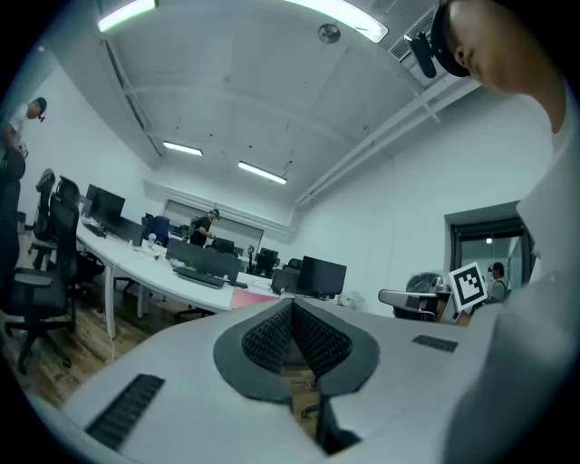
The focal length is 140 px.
can see the thin pink strip = Yep
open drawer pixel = Not in frame
estimated 3D distance, pixel [393, 224] to pixel [213, 122] (metres) = 3.92
